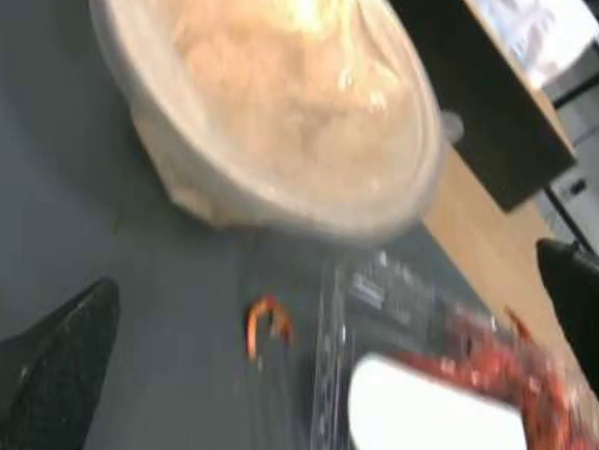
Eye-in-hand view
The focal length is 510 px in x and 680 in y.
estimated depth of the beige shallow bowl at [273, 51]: 0.273 metres.
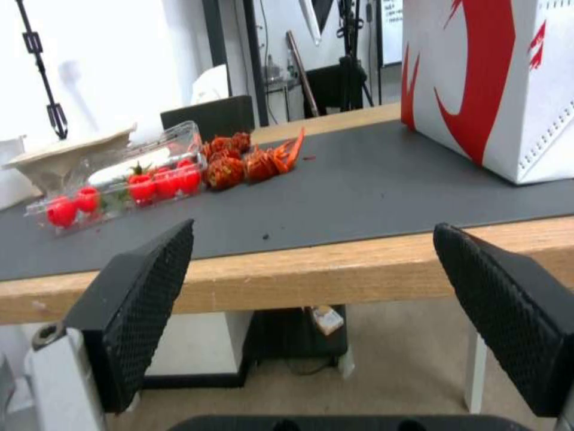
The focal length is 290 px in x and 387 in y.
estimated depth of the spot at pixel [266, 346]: 1.239 metres.
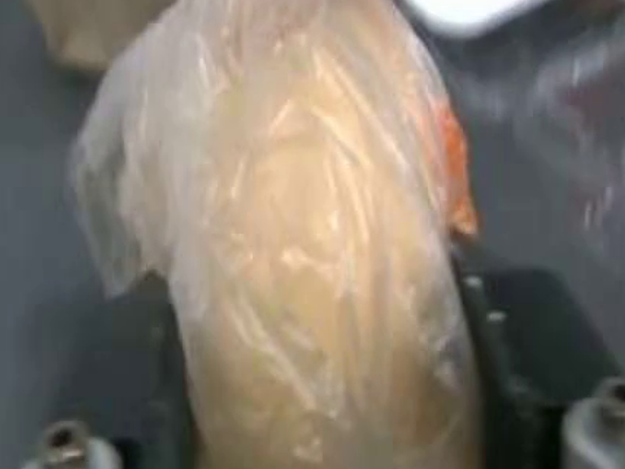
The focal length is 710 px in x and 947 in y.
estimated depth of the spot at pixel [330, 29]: 0.110 metres.
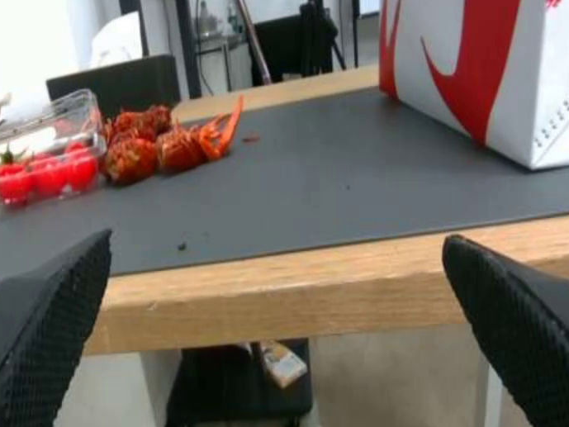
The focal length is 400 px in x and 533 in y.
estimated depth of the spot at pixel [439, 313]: 0.181 metres.
